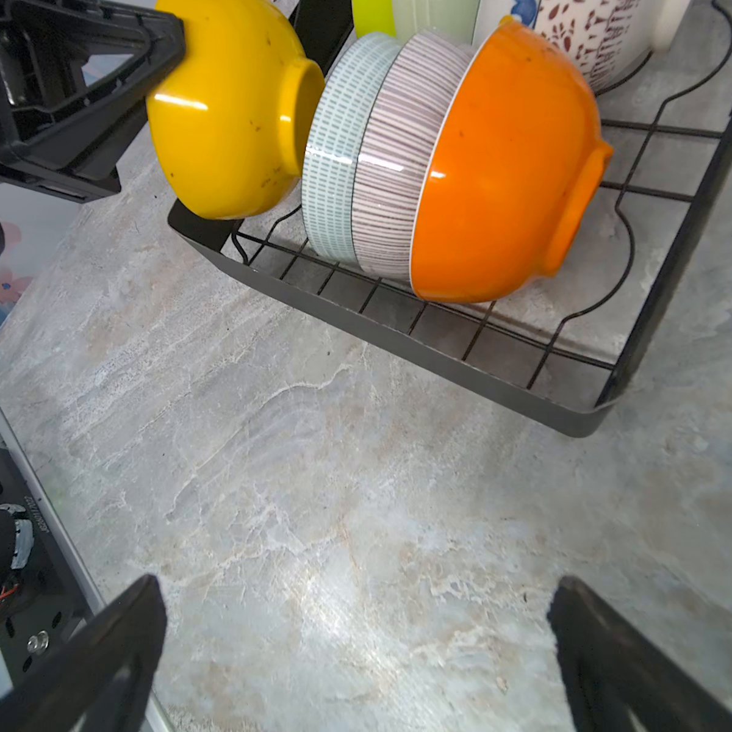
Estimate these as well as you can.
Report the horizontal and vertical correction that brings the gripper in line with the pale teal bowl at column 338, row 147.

1.3 centimetres to the left; 8.7 centimetres up

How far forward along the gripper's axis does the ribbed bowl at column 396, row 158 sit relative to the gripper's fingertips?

Around 13.7 centimetres

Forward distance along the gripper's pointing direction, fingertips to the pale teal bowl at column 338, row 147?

Around 15.0 centimetres

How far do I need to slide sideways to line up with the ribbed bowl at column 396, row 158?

1.3 centimetres to the right

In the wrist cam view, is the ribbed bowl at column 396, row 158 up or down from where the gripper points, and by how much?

8.3 centimetres up

